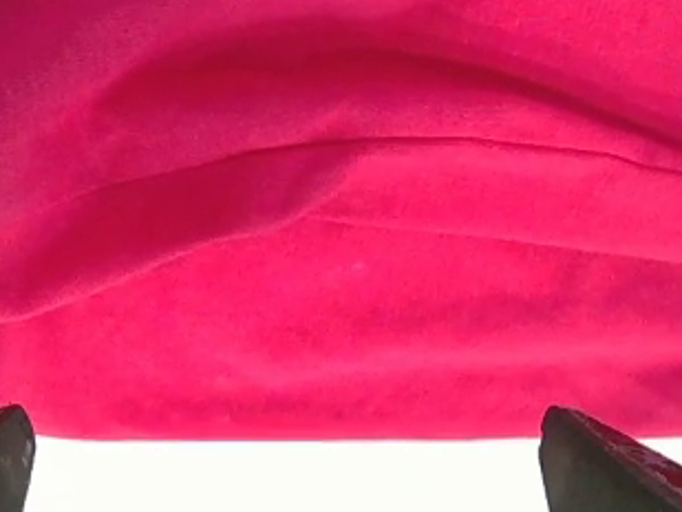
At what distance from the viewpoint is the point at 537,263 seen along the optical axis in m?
0.23

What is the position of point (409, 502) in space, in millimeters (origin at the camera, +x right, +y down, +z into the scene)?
(23, 83, 287)

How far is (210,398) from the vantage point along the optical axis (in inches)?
9.07

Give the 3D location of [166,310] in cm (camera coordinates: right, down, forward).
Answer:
(-4.3, 1.3, 21.0)

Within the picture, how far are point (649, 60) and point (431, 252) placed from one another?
0.215ft

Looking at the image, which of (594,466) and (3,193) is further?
(3,193)

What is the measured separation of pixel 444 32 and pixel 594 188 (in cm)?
5.1

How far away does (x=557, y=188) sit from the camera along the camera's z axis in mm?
200

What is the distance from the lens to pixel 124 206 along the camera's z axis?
17.4cm

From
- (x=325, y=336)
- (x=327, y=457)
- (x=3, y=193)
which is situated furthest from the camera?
(x=327, y=457)

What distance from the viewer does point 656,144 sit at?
204 mm

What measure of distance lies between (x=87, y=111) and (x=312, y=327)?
0.09 meters

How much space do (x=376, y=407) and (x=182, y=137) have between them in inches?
4.32

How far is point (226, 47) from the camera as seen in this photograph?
16.7cm

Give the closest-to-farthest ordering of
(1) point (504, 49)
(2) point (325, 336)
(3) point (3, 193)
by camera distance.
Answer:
(3) point (3, 193), (1) point (504, 49), (2) point (325, 336)

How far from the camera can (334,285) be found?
217mm

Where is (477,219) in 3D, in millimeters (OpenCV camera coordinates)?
(31, -8, 203)

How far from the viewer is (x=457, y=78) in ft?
0.61

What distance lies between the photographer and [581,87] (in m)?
0.20

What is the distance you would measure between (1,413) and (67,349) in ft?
0.25

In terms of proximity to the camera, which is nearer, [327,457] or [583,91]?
[583,91]

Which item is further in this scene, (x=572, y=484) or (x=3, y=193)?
(x=3, y=193)

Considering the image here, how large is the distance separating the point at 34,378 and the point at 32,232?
0.05 metres
